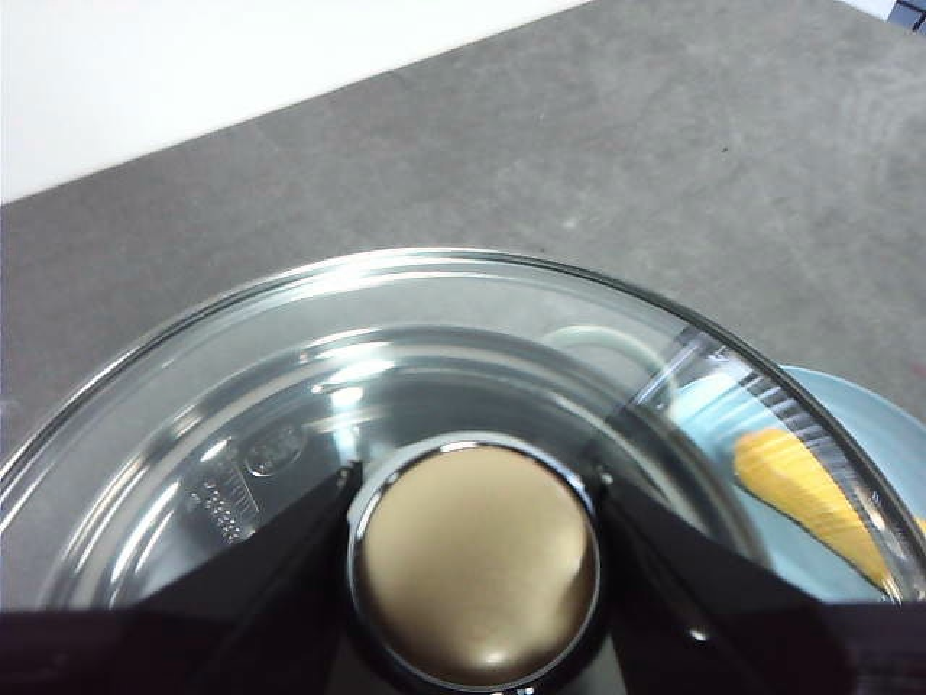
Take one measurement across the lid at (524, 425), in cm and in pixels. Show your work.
True span ≈ 19.3 cm
Edges: (41, 430), (835, 423)
Span in pixels = √((835 - 41)² + (430 - 423)²) = 794 px
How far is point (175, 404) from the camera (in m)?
0.169
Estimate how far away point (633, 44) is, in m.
0.703
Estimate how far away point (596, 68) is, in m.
0.671
